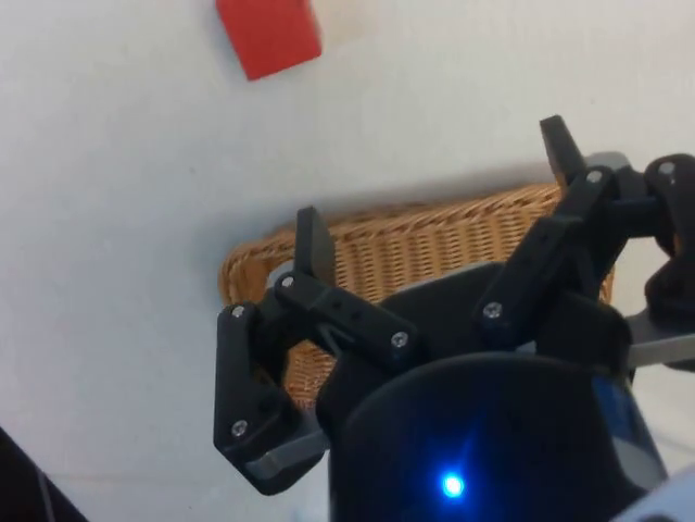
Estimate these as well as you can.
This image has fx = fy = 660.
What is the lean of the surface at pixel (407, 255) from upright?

89 deg.

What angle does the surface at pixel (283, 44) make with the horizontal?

0 deg.

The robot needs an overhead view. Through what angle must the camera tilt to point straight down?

38 deg.

